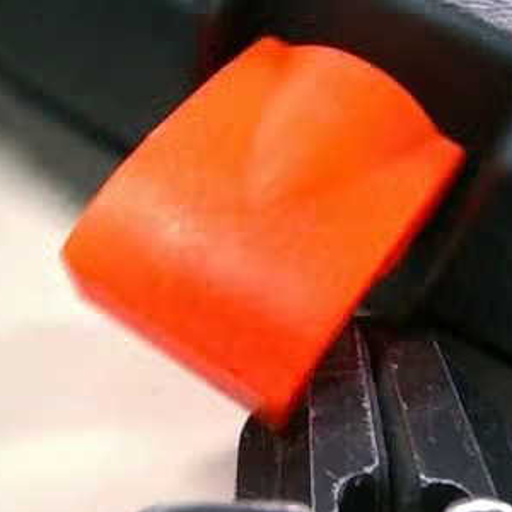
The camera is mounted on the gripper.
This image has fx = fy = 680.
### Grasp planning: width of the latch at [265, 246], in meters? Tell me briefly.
The latch at [265, 246] is approximately 0.03 meters in width.

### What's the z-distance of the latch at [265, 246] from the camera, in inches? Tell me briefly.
The range from the camera to the latch at [265, 246] is 3 inches.

